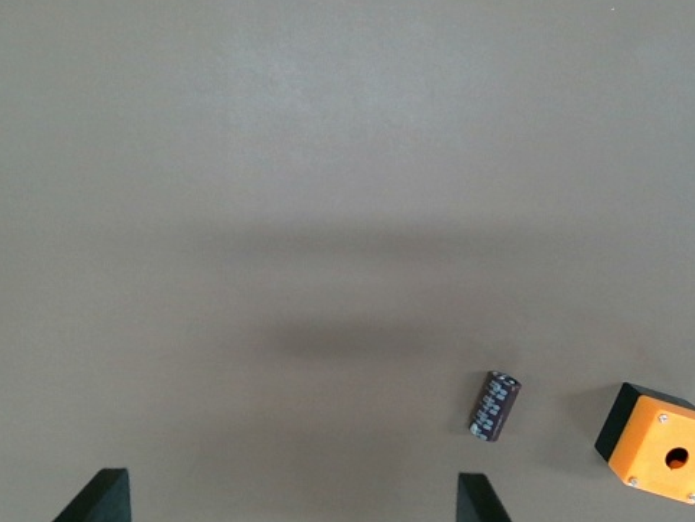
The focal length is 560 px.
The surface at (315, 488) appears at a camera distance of 0.566 m.
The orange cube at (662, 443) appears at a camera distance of 0.489 m.
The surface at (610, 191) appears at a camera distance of 0.510 m.
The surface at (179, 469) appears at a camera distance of 0.561 m.
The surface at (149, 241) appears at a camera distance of 0.516 m.
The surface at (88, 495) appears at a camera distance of 0.129 m.
